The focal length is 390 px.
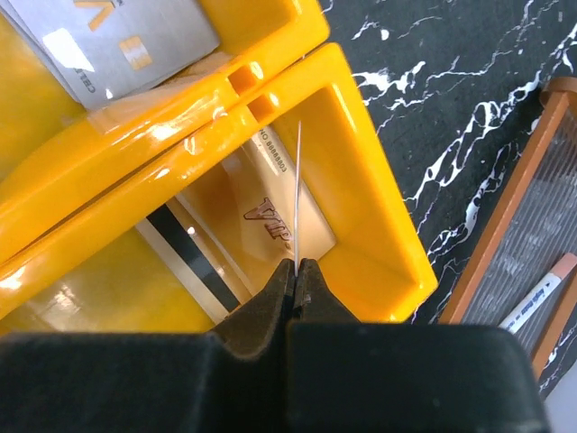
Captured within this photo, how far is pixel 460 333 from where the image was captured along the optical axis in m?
0.033

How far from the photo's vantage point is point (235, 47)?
16.0 cm

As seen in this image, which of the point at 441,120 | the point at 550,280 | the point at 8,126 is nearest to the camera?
the point at 8,126

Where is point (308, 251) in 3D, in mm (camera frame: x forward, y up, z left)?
(218, -19, -12)

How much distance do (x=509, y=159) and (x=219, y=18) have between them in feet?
0.837

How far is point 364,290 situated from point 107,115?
5.18 inches

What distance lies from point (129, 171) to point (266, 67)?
0.163 feet

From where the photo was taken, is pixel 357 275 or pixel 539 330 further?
pixel 539 330

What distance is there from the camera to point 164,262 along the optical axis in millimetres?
192

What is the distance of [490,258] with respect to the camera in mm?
289

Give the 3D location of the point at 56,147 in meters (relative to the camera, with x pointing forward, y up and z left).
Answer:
(0.124, 0.021, 0.070)

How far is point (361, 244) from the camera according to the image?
0.196 metres

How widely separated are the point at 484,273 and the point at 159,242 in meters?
0.239

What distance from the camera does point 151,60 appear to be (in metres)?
0.161

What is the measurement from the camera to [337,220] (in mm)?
205

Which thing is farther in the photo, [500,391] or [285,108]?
[285,108]

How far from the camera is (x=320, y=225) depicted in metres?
0.219

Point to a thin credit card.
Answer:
(297, 189)
